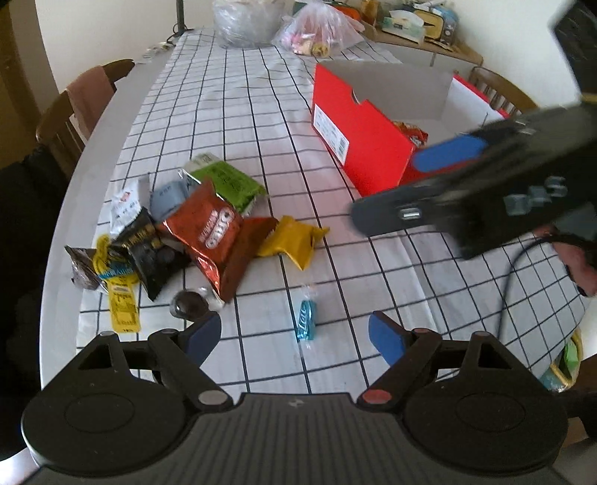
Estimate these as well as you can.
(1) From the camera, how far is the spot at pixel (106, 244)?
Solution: about 23.4cm
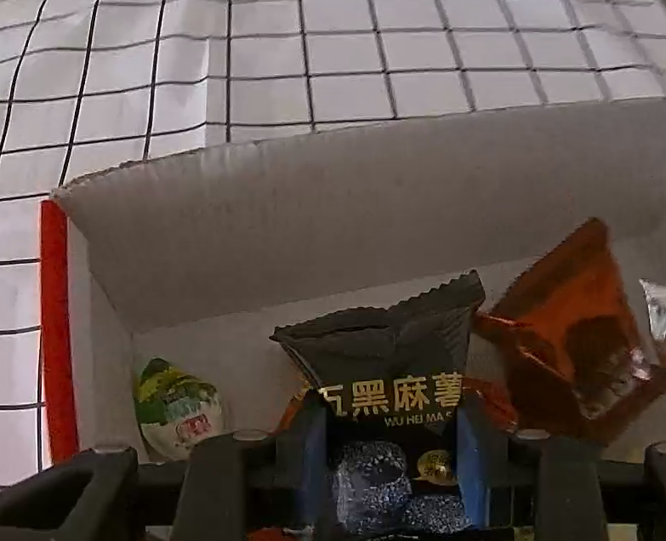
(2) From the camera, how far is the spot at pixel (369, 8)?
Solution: about 40.0cm
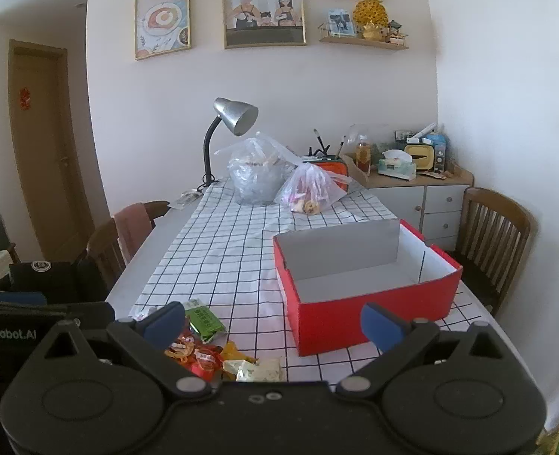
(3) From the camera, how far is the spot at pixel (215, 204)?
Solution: about 105.3cm
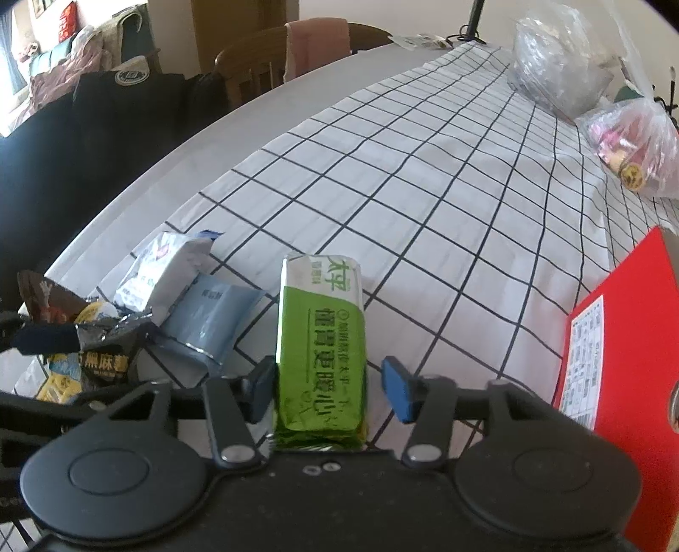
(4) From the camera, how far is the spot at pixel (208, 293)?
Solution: about 16.8cm
